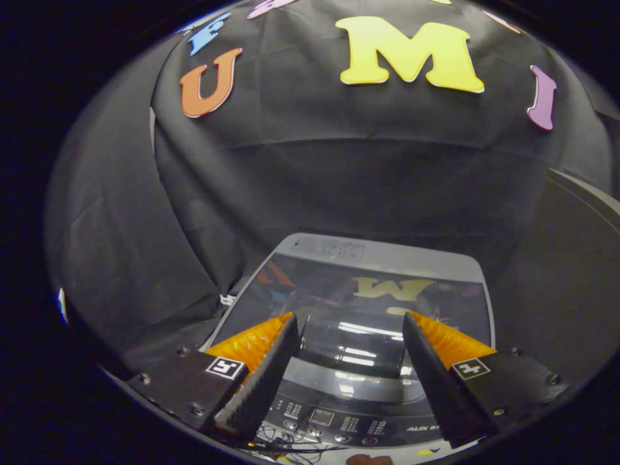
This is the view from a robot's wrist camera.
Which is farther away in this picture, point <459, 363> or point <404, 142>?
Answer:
point <404, 142>
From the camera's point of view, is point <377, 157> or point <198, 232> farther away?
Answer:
point <198, 232>
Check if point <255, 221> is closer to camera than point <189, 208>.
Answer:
yes
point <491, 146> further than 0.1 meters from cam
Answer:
yes
